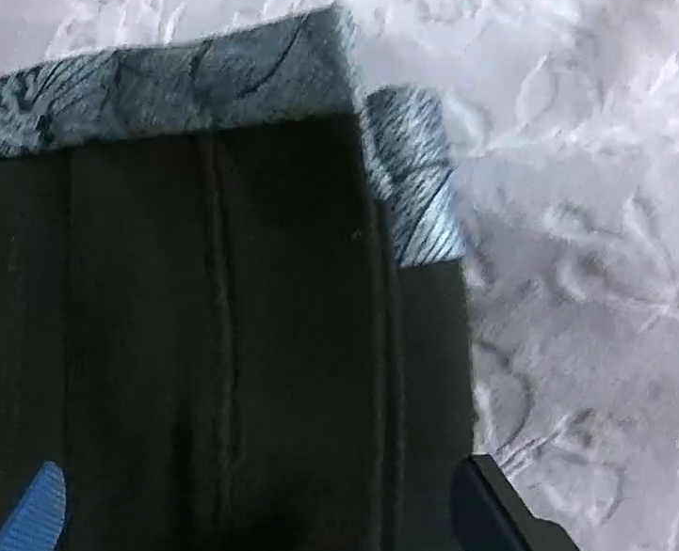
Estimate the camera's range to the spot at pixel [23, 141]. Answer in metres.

About 0.18 m.

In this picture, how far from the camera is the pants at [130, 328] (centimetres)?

It's 16 cm away.

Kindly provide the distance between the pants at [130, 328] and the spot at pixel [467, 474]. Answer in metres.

Around 0.11 m.

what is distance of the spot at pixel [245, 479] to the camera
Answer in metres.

Its depth is about 0.15 m.

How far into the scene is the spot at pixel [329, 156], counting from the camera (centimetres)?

It's roughly 15 cm from the lens.

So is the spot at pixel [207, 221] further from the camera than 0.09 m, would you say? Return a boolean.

true

